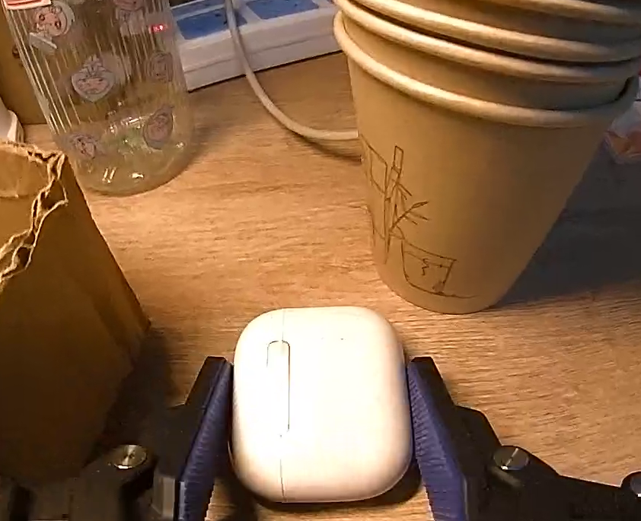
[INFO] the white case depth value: 10.4 centimetres.
